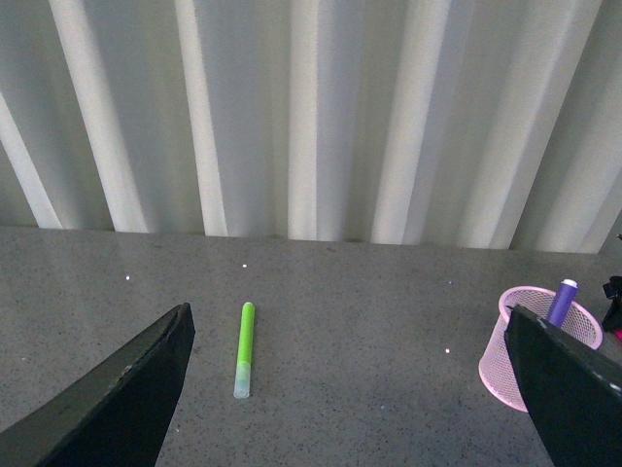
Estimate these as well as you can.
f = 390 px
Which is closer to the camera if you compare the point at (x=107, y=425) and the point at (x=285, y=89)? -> The point at (x=107, y=425)
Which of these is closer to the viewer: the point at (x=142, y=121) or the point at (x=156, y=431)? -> The point at (x=156, y=431)
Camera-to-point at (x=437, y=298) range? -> 55.0 centimeters
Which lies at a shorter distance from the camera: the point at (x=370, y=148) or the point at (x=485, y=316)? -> The point at (x=485, y=316)
